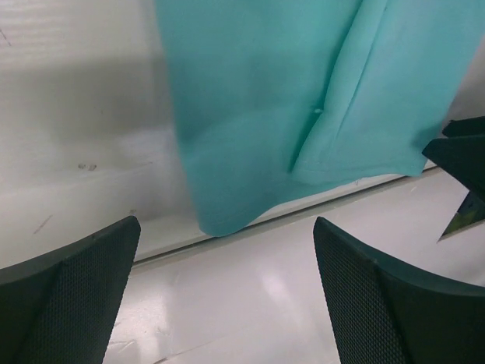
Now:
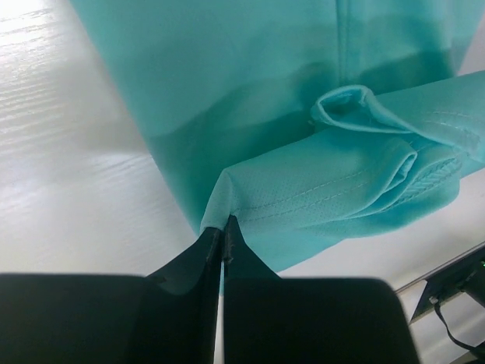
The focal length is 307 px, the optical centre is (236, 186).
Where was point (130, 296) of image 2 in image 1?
on the gripper
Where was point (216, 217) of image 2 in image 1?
moved
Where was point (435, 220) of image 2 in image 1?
out of view
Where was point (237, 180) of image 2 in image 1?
moved
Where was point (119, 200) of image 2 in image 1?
out of view
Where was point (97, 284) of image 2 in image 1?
on the gripper
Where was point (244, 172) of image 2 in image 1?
moved
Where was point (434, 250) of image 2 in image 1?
out of view
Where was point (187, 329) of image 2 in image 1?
on the gripper
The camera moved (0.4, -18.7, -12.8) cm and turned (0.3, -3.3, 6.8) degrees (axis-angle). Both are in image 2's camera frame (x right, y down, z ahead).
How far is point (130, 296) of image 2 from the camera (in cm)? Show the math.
In image 1: it moves with the camera, so can't triangulate
Estimated depth: about 3.2 cm
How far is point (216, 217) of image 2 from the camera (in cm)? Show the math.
In image 1: it moved, so can't triangulate
Estimated depth: about 13.6 cm
